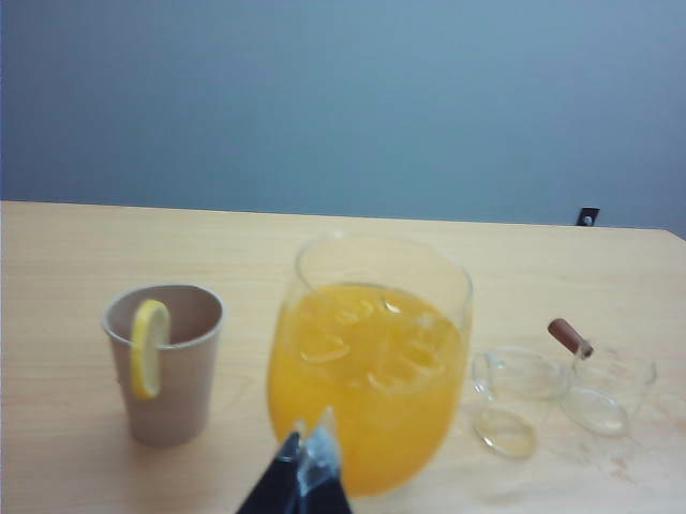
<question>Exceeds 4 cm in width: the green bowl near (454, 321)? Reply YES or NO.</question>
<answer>no green bowl in this image</answer>
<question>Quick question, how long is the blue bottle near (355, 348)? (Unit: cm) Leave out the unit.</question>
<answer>blue bottle not visible</answer>
<question>Give a pixel on a paper cup, and its distance along the optical axis in cm.</question>
<answer>(165, 363), 28.7 cm</answer>
